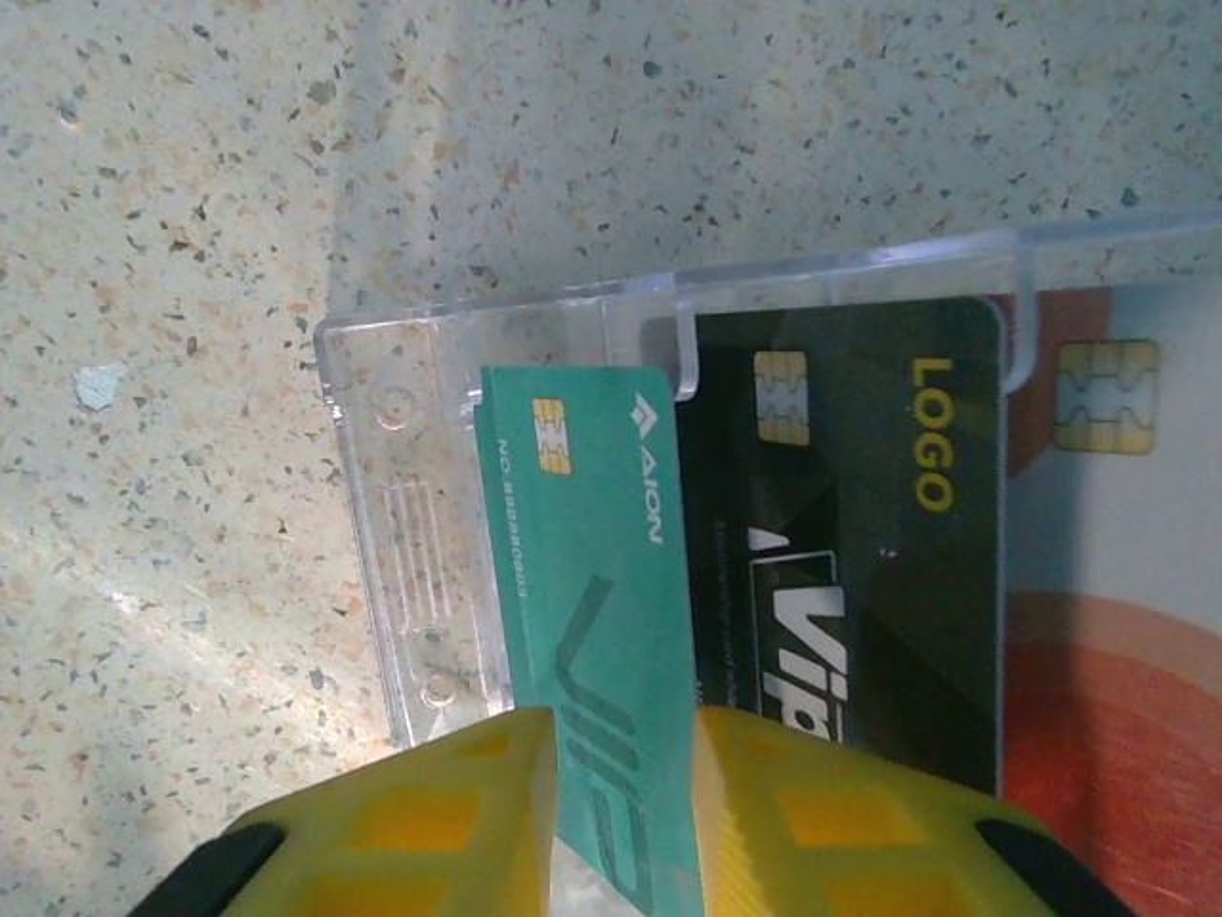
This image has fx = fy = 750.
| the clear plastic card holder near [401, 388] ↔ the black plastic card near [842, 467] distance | 4 inches |
